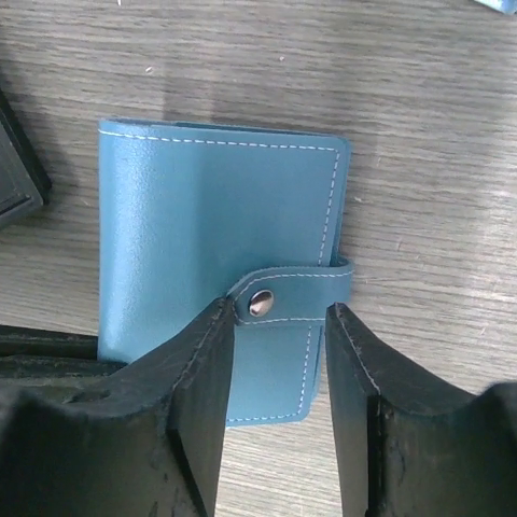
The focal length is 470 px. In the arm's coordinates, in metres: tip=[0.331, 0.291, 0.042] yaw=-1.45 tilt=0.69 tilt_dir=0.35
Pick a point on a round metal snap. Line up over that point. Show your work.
Round metal snap: at (262, 298)
Spot straight below the gripper: (280, 311)
Offset right in the image ≈ -0.004 m
Offset up in the image ≈ 0.005 m
Image right, in the arm's axes = (cos(yaw), sin(yaw)) = (cos(-1.45), sin(-1.45)) = (0.121, -0.993)
Image up, in the arm's axes = (-sin(yaw), cos(yaw)) = (0.993, 0.121)
Move = offset right · image right + offset up · image up = -0.004 · (0.121, -0.993) + 0.005 · (0.993, 0.121) = (0.004, 0.005) m
New position = tip + move = (0.331, 0.291) + (0.004, 0.005) = (0.335, 0.296) m
Distance to move = √(0.004² + 0.005²) = 0.006 m
Lined up to begin with (within 0.02 m)? 0.006 < 0.02, so yes
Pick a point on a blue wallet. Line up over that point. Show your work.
Blue wallet: at (221, 194)
Spot straight below the gripper: (280, 311)
Offset right in the image ≈ -0.015 m
Offset up in the image ≈ 0.038 m
Image right, in the arm's axes = (cos(yaw), sin(yaw)) = (cos(-1.45), sin(-1.45)) = (0.121, -0.993)
Image up, in the arm's axes = (-sin(yaw), cos(yaw)) = (0.993, 0.121)
Move = offset right · image right + offset up · image up = -0.015 · (0.121, -0.993) + 0.038 · (0.993, 0.121) = (0.036, 0.019) m
New position = tip + move = (0.331, 0.291) + (0.036, 0.019) = (0.367, 0.310) m
Distance to move = √(0.036² + 0.019²) = 0.041 m
Lined up to begin with (within 0.02 m)? 0.041 ≥ 0.02, so no
